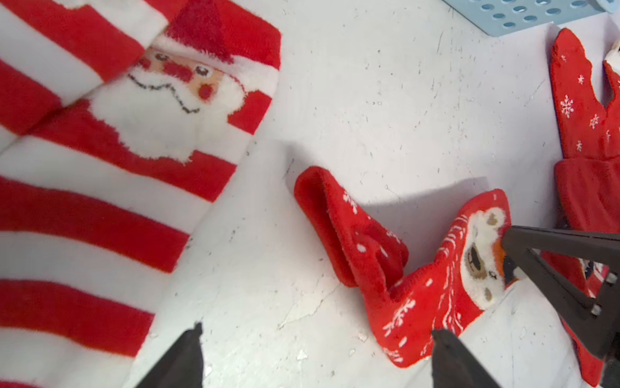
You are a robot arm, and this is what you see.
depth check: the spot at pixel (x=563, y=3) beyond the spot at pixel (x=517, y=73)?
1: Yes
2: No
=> 2
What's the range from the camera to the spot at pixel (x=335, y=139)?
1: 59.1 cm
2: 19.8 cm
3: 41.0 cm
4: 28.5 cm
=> 2
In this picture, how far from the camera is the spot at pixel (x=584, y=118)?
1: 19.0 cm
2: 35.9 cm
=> 2
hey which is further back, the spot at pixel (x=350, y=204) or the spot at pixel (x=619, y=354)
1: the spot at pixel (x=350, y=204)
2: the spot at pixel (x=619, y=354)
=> 2
